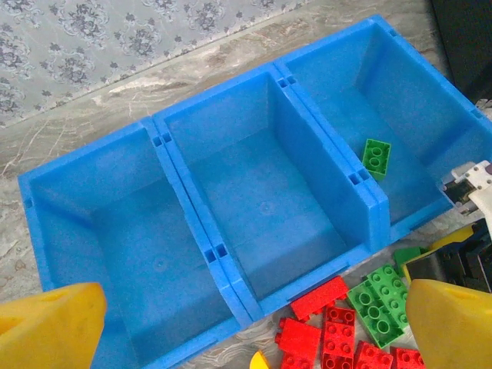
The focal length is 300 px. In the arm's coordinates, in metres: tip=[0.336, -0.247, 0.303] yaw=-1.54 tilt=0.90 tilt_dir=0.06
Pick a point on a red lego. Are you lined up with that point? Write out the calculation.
Red lego: at (324, 296)
Going straight down, the gripper lands at: (265, 321)
Gap right in the image ≈ 0.064 m
Gap up in the image ≈ 0.024 m
Image right, in the arm's axes = (cos(yaw), sin(yaw)) = (cos(-1.54), sin(-1.54)) = (0.031, -1.000)
Image up, in the arm's axes = (-sin(yaw), cos(yaw)) = (1.000, 0.031)
Move = gap right × image right + gap up × image up = 0.064 × (0.031, -1.000) + 0.024 × (1.000, 0.031) = (0.026, -0.063) m
Goal = tip + move = (0.336, -0.247) + (0.026, -0.063) = (0.362, -0.310) m
Length of the move = √(0.026² + (-0.063)²) = 0.068 m
Lined up (within 0.02 m)? 0.068 ≥ 0.02, so no
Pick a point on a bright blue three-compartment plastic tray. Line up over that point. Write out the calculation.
Bright blue three-compartment plastic tray: at (194, 231)
Going straight down, the gripper lands at: (265, 321)
Gap right in the image ≈ -0.063 m
Gap up in the image ≈ 0.074 m
Image right, in the arm's axes = (cos(yaw), sin(yaw)) = (cos(-1.54), sin(-1.54)) = (0.031, -1.000)
Image up, in the arm's axes = (-sin(yaw), cos(yaw)) = (1.000, 0.031)
Move = gap right × image right + gap up × image up = -0.063 × (0.031, -1.000) + 0.074 × (1.000, 0.031) = (0.072, 0.065) m
Goal = tip + move = (0.336, -0.247) + (0.072, 0.065) = (0.408, -0.182) m
Length of the move = √(0.072² + 0.065²) = 0.097 m
Lined up before the move (within 0.02 m)? 0.097 ≥ 0.02, so no
